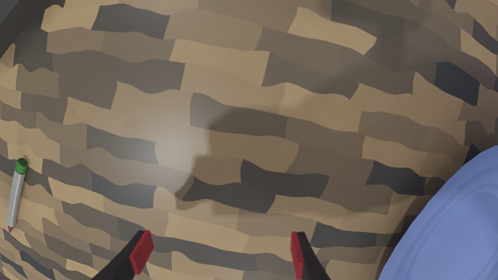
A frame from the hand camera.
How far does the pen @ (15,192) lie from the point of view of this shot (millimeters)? The camera is 139 mm from the pen @ (15,192).
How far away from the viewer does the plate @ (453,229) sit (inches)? I'd say 5.7 in.
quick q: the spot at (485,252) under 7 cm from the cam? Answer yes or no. No.
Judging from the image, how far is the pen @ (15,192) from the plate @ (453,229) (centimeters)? They're about 35.4 cm apart.
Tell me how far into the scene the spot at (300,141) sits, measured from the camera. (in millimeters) About 136 mm.
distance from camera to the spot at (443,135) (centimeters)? Estimated at 13.4 cm.
